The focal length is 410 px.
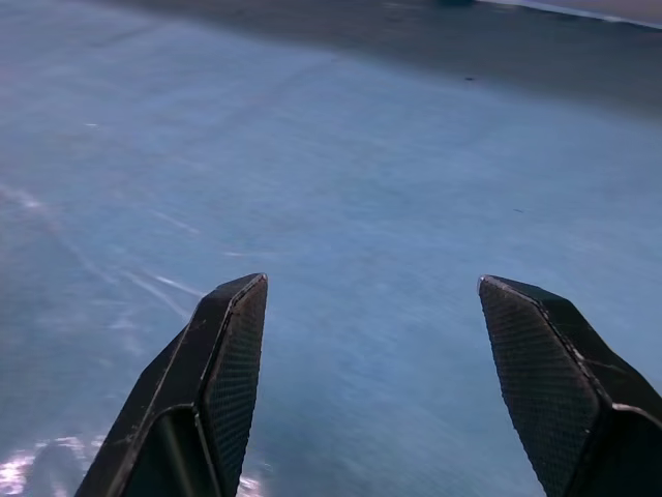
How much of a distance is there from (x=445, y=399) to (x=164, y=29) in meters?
0.43

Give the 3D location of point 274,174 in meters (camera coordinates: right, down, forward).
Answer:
(-0.028, -0.041, 0.220)

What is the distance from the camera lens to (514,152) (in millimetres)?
230

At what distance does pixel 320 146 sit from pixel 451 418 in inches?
6.56

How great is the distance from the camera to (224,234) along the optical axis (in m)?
0.19

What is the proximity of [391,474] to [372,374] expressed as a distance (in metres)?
0.03

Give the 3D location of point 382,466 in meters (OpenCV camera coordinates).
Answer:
(0.016, 0.060, 0.114)

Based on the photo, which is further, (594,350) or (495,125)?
(495,125)

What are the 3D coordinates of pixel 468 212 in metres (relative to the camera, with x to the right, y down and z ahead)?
(0.067, -0.018, 0.193)

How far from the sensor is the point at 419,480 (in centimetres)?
11.1

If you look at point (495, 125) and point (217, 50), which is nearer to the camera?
point (495, 125)

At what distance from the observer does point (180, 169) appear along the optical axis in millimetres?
225

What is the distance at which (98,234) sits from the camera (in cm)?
18.9

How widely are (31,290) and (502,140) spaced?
0.25 m

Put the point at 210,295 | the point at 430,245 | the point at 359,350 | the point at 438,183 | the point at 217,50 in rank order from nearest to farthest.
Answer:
the point at 210,295, the point at 359,350, the point at 430,245, the point at 438,183, the point at 217,50

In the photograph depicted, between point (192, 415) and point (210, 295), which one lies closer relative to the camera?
point (192, 415)

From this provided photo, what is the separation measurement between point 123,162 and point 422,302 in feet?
0.60

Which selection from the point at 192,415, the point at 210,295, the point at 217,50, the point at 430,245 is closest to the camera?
the point at 192,415

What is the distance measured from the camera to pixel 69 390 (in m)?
0.13

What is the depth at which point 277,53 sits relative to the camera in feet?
1.14

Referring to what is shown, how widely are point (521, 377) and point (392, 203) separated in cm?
12.8

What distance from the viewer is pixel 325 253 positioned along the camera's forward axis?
0.18m

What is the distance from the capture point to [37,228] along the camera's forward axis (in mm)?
193
